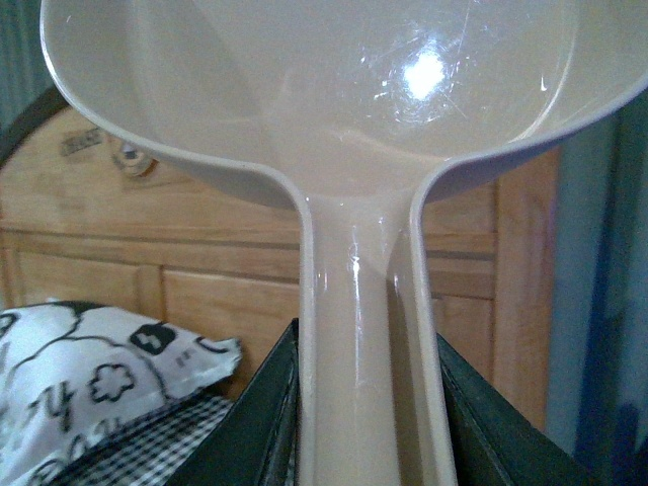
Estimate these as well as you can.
**Question:** Say how far the point at column 115, row 375 is from the beige dustpan at column 305, row 91.
**Answer:** 527 mm.

**Question:** Depth reading at the point at column 528, row 225?
**Answer:** 465 mm.

**Question:** Straight-line distance, the point at column 224, row 81 to the point at column 136, row 267?
**Answer:** 710 mm.

**Question:** How much distance separates the camera from the beige dustpan at column 305, row 91?
**Answer:** 177 mm.

**Question:** Tell me if the point at column 136, row 267 is beyond 600 mm from the camera. Write 1 for yes and 0 for no.
**Answer:** 1

**Question:** Any idea how far the point at column 468, row 56 is from the point at column 489, row 140?
**Answer:** 39 mm.

**Question:** Say how far the point at column 528, row 225 is from the point at column 249, row 176.
**Answer:** 443 mm.

